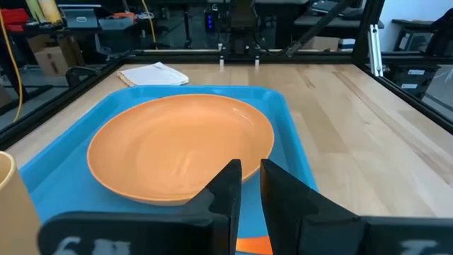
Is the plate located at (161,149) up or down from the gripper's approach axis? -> down
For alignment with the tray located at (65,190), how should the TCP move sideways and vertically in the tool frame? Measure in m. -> left: 0.213 m and down: 0.111 m
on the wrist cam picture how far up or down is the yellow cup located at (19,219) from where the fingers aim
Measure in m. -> down: 0.057 m
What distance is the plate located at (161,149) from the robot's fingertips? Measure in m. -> approx. 0.262 m
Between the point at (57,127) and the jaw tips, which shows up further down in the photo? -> the jaw tips
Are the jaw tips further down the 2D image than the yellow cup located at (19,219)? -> no
